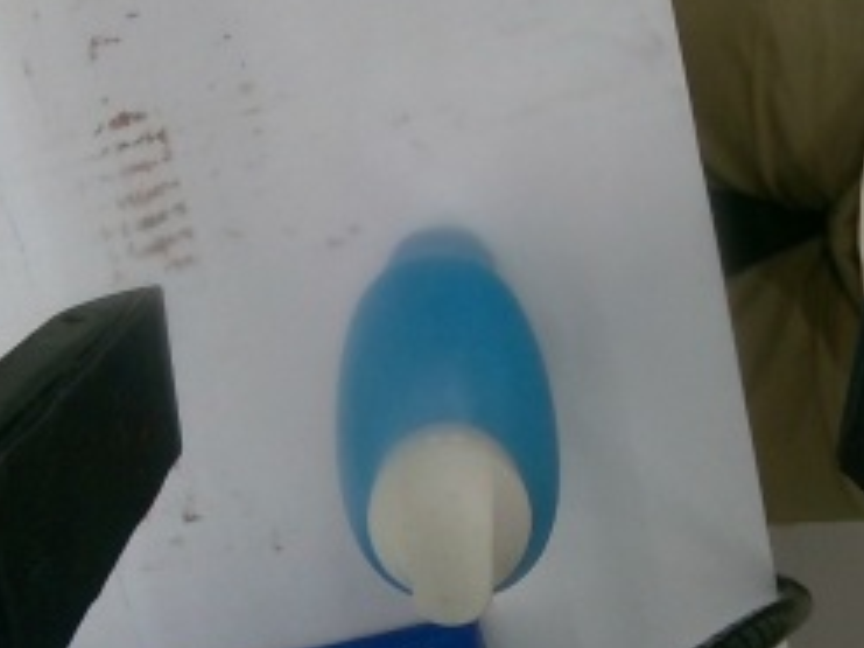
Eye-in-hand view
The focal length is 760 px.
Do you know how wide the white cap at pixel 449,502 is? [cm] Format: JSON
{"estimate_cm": 3.2}
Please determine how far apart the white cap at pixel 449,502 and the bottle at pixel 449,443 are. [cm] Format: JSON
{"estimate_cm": 1.2}
